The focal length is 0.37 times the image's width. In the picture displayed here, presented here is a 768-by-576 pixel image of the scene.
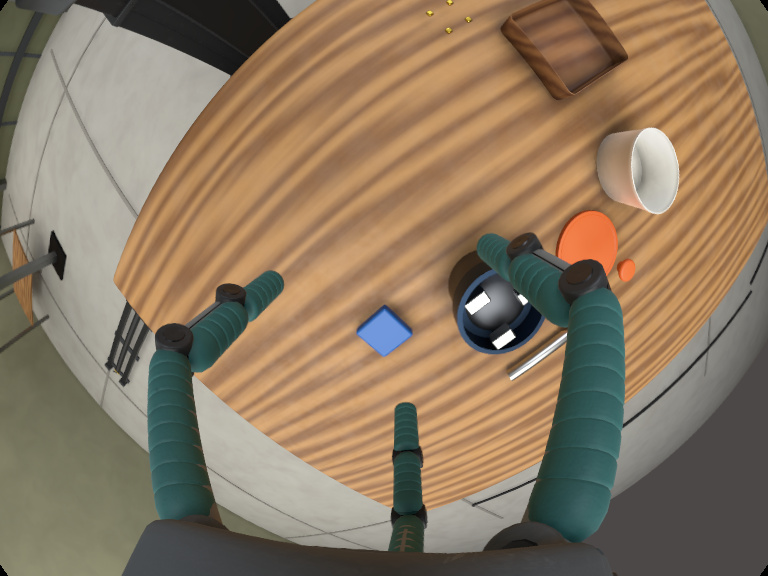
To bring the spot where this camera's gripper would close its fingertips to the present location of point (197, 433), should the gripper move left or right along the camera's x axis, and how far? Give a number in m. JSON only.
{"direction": "left", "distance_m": 0.053}

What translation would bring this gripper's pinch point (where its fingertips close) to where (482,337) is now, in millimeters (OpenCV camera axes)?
(122, 43, 177)

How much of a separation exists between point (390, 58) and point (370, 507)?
9.796 feet

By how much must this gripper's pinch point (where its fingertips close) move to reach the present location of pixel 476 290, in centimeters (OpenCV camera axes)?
(9.9, -1.7, 13.6)

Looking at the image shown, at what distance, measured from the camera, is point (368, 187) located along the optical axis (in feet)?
1.127

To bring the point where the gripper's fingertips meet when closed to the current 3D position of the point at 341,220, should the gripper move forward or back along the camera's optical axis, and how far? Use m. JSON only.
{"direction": "forward", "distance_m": 0.195}

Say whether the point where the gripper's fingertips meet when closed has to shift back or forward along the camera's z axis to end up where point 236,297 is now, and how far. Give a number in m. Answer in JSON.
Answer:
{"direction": "back", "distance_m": 0.051}

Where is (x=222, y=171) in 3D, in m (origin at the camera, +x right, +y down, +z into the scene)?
(-0.228, -0.165, 0.335)

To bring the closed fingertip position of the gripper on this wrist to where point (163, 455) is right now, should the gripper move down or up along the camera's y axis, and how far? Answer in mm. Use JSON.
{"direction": "down", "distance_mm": 20}

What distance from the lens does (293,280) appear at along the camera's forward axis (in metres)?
0.394

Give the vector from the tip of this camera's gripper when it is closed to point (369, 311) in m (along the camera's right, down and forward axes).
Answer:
(-0.023, 0.014, 0.243)

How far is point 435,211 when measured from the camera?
352 mm

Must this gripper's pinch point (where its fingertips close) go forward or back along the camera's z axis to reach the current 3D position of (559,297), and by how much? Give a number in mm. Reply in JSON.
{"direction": "back", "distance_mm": 95}

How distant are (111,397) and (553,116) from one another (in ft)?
12.196

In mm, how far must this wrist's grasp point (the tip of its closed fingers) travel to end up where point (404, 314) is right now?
245

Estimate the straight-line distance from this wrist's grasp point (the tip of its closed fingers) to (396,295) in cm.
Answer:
23.3

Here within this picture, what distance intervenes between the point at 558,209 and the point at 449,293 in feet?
0.660

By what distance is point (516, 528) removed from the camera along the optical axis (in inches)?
1.21

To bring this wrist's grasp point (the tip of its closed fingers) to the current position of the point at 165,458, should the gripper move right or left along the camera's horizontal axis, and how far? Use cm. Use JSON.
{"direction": "left", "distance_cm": 5.4}

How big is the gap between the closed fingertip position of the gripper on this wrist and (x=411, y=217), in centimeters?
22.2
